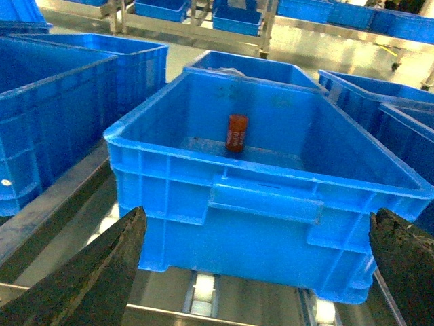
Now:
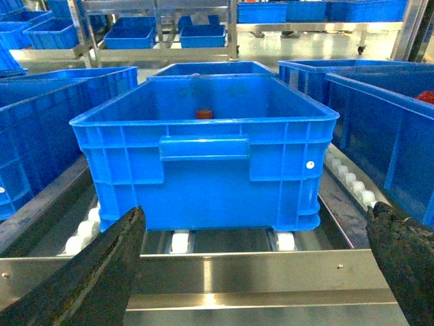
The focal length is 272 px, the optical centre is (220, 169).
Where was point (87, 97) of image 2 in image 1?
[114, 76]
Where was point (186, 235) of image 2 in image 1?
[212, 280]
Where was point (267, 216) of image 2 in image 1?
[312, 280]
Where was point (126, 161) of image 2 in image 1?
[165, 195]
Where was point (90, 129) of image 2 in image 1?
[129, 150]
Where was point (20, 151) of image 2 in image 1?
[35, 139]
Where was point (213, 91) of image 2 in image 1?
[253, 97]
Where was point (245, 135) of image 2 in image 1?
[319, 196]
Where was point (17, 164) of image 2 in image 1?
[29, 154]
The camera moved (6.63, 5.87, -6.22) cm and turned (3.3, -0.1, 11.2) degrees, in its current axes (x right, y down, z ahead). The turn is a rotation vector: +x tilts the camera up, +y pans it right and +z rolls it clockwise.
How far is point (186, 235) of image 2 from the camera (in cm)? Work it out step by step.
In image 1: (212, 280)
Lens distortion: small
Corrected for the turn = (212, 280) rotated by (-3.3, 0.1, -11.2) degrees = (236, 298)
Shift in y = 298 - 235 = 63 px
Pixels from centre = 298 - 169 = 129 px
Depth = (focal length · move down - pixels from centre · move ahead) / shift = (272 · 5.87 - 129 · (-6.22)) / 63 = (1596.64 - (-802.38)) / 63 = 2399.02 / 63 = 38.1 cm
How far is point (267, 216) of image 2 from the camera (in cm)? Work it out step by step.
In image 1: (312, 280)
Lens distortion: small
Corrected for the turn = (312, 280) rotated by (-3.3, 0.1, -11.2) degrees = (337, 278)
Shift in x = 337 - 267 = 70 px
Pixels from centre = 337 - 220 = 117 px
Depth = (focal length · move right - pixels from centre · move ahead) / shift = (272 · 6.63 - 117 · (-6.22)) / 70 = (1803.36 - (-727.74)) / 70 = 2531.1 / 70 = 36.2 cm
